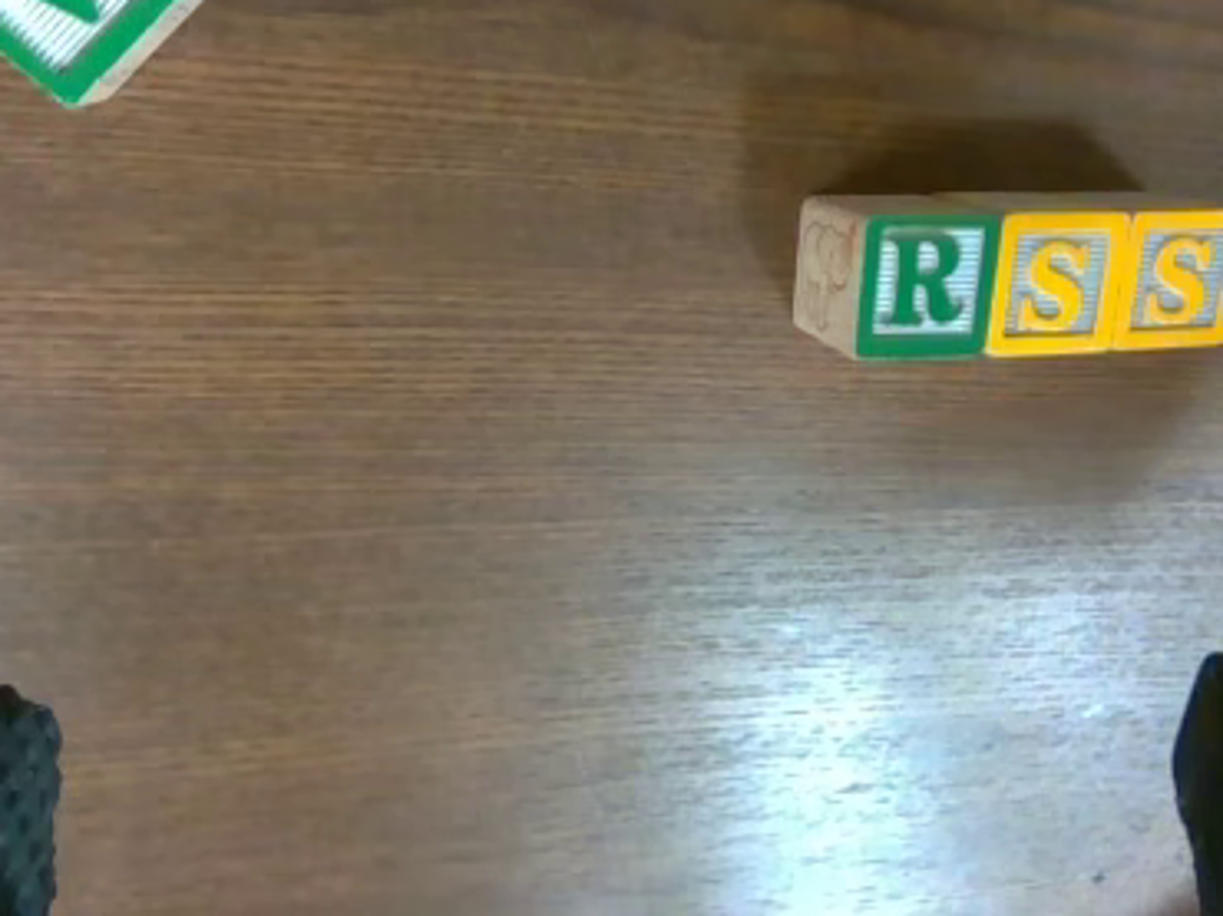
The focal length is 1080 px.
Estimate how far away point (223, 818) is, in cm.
25.2
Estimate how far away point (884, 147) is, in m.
0.240
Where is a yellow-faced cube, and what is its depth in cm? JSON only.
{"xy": [1188, 243], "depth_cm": 22.9}
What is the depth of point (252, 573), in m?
0.236
